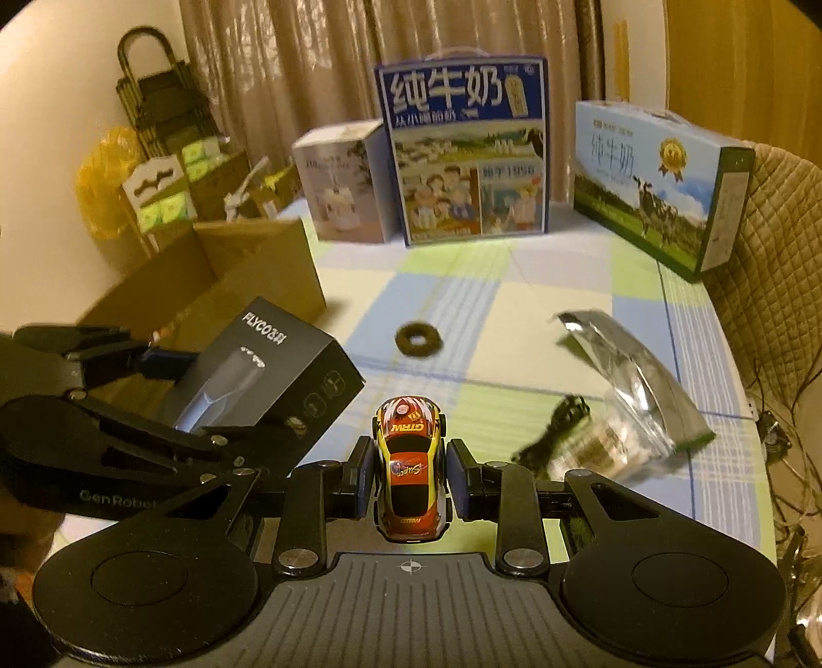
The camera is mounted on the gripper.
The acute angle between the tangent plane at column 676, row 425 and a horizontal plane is 28 degrees.
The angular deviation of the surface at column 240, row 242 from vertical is 3 degrees.
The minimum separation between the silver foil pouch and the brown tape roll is 12.2 cm.
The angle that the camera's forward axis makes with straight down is 50 degrees.
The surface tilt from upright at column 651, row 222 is 0 degrees.
